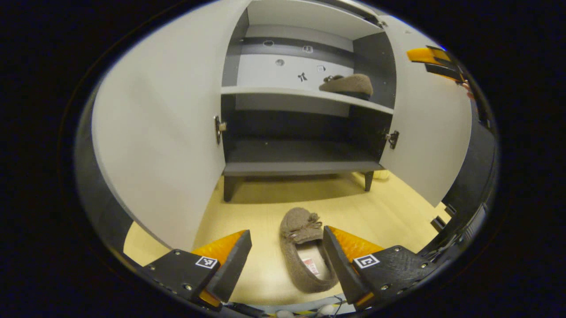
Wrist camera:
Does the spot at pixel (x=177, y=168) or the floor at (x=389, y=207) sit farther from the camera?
The floor at (x=389, y=207).

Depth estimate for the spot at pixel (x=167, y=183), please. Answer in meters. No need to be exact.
0.11 meters.

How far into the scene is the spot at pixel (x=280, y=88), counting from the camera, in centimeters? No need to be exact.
23 centimeters.

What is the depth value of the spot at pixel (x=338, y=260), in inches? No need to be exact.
3 inches.

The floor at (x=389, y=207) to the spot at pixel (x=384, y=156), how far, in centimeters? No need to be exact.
20 centimeters.

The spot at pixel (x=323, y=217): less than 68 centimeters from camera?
Yes.

